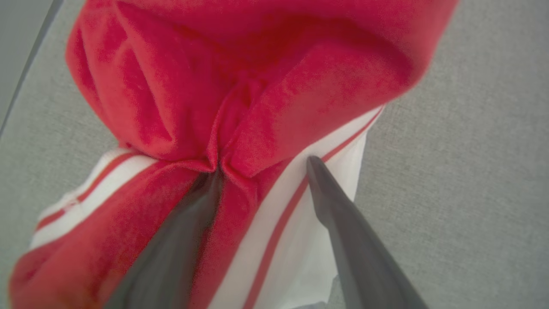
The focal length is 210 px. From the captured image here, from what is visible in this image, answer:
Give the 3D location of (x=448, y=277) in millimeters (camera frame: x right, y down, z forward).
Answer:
(109, 81, 125)

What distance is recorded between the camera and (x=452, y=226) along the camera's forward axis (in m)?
0.13

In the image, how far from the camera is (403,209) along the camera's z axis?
12.5 centimetres

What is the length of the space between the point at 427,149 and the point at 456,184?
1.14 inches

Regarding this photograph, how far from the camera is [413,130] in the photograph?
0.423 ft

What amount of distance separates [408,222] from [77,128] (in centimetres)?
21.1

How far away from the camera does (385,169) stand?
0.13 meters

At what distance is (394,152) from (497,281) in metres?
0.11

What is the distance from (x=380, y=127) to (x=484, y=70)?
91 millimetres

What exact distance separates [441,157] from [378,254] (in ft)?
0.35

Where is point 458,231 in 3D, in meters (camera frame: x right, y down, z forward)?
(0.116, 0.053, 0.127)

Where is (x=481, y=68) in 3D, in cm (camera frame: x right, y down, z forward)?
(14.4, -5.5, 13.7)

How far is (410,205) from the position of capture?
12.6 cm

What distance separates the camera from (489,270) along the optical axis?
0.418ft

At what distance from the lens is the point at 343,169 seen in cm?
12.2

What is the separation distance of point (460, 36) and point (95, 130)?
249 mm

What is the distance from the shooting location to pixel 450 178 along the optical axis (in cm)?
12.8

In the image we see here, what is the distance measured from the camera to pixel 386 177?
12.6cm
